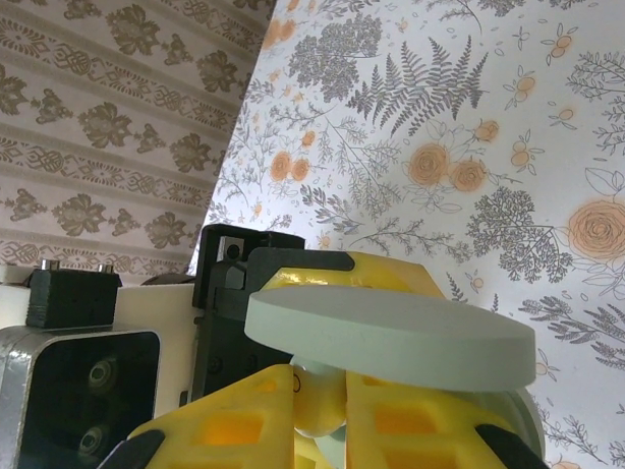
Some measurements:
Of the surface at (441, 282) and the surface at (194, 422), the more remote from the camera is the surface at (441, 282).
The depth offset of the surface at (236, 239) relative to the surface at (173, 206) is -52.7 centimeters.
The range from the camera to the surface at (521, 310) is 29.1 centimeters.
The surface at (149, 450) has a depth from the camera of 5.8 centimeters.
